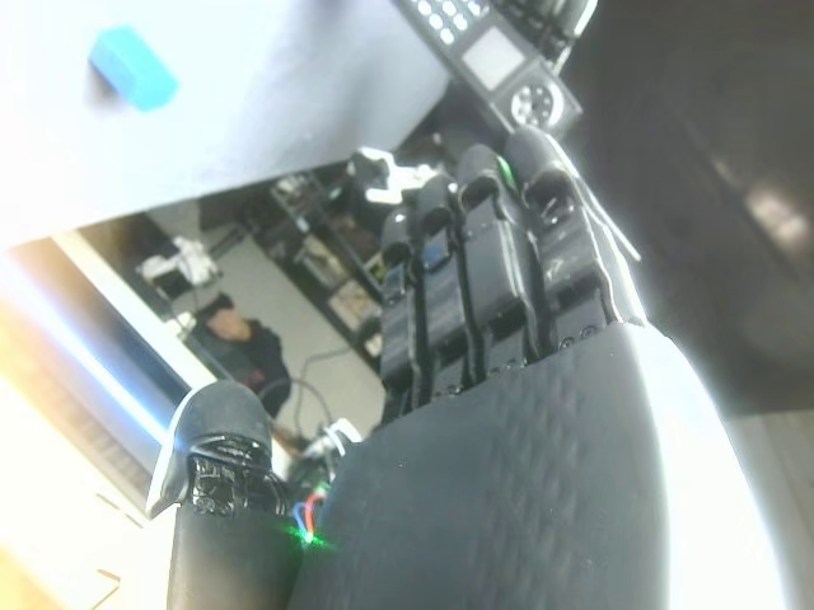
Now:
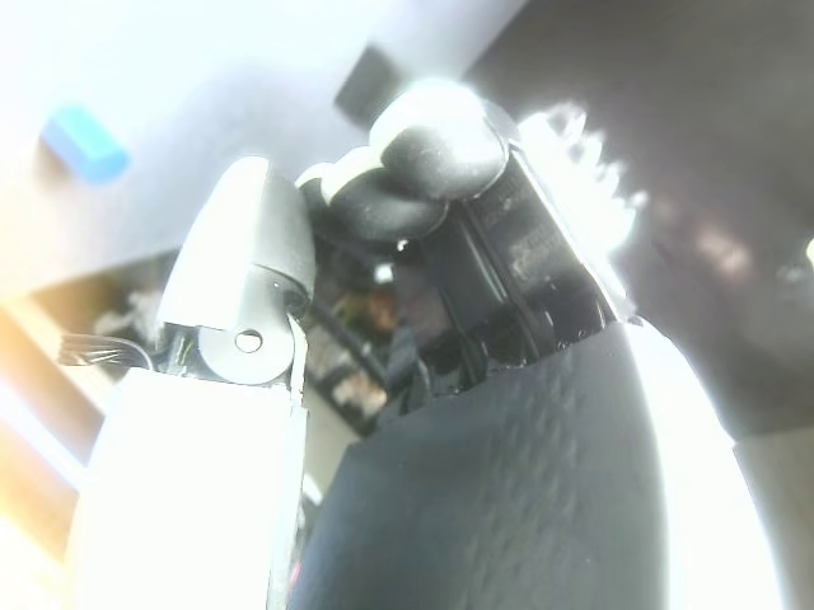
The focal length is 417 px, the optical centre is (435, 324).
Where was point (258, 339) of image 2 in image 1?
moved
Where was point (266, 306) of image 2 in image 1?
moved
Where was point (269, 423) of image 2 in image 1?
moved
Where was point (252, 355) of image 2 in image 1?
moved
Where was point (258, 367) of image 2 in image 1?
moved
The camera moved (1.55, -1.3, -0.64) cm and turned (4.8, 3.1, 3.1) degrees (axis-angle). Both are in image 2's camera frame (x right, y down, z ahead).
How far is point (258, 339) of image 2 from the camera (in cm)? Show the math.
Same point in image 1: it moved, so can't triangulate
Estimated depth ~ 6.3 cm
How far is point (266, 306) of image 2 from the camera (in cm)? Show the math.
Same point in image 1: it moved, so can't triangulate
Estimated depth ~ 6.7 cm
